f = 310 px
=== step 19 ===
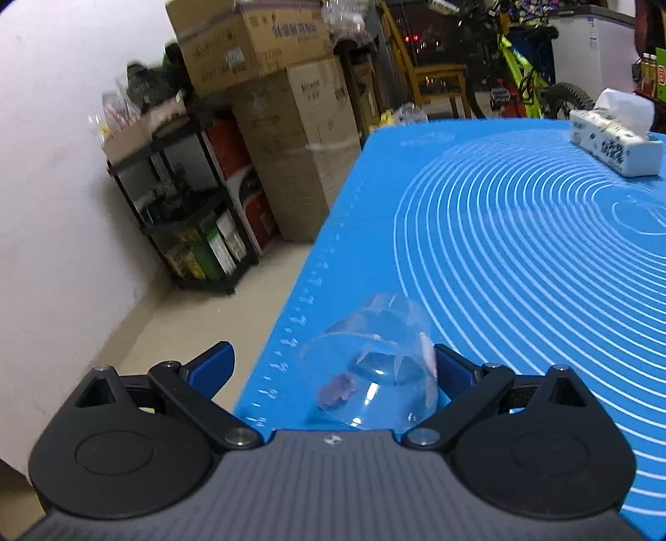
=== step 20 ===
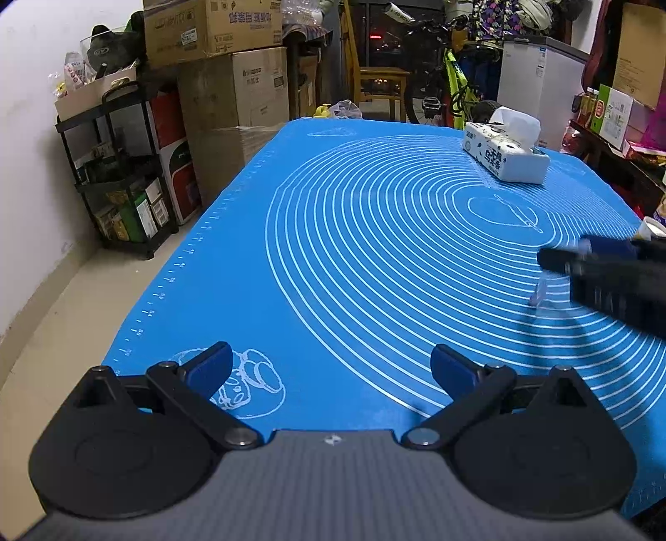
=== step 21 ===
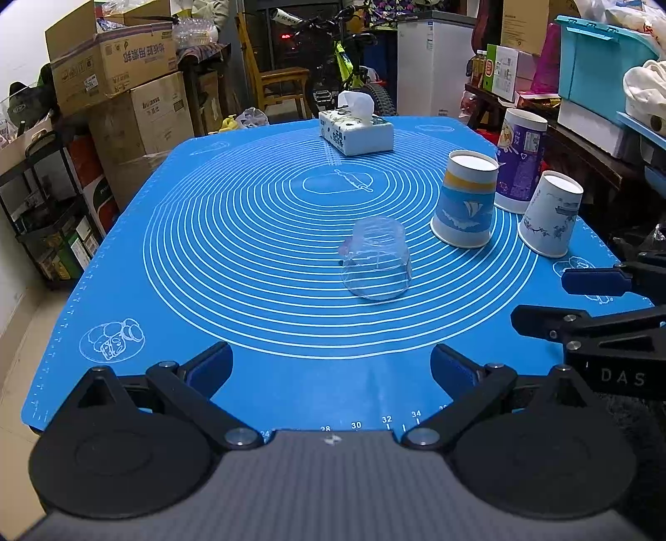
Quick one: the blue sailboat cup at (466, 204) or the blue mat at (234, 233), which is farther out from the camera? The blue mat is deeper.
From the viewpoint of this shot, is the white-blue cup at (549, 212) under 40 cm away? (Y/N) Y.
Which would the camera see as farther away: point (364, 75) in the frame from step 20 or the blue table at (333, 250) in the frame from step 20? The farther one is point (364, 75) in the frame from step 20.
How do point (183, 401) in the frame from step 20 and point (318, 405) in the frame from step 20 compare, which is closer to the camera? It looks like point (183, 401) in the frame from step 20 is nearer.
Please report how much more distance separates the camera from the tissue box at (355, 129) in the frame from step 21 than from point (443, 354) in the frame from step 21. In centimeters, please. My estimate is 33.6 cm.
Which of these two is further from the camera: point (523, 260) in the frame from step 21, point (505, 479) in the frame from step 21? It would be point (523, 260) in the frame from step 21.
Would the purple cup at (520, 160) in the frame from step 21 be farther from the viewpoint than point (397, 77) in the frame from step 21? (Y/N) N.
